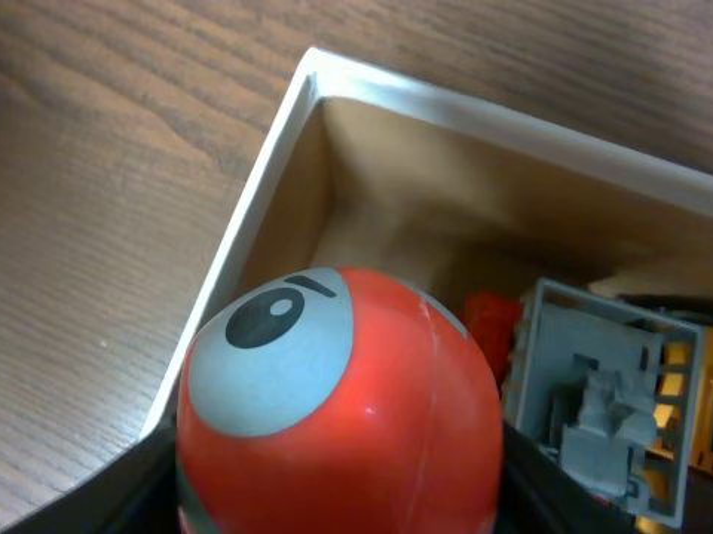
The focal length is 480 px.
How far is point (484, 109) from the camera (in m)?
0.096
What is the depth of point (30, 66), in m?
0.211
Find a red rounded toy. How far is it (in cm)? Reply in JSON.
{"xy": [339, 423], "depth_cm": 6.4}
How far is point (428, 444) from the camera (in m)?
0.066
